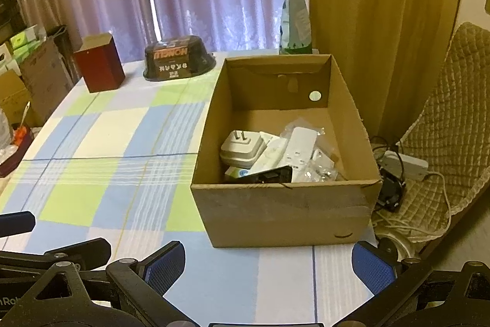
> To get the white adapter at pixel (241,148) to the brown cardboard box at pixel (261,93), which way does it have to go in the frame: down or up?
up
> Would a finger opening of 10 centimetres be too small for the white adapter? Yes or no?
no
